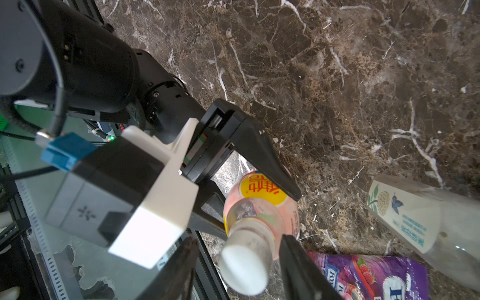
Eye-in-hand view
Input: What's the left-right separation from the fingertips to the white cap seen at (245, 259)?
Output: 3 millimeters to the right
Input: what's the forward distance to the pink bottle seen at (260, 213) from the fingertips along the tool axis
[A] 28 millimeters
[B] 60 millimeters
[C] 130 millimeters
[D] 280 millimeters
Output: [A] 28 millimeters
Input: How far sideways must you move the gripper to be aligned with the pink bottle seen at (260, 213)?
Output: 15 millimeters to the right
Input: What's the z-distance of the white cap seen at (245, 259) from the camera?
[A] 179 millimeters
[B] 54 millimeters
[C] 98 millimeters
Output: [C] 98 millimeters
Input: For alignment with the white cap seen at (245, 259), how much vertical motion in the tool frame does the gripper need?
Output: 10 millimeters down
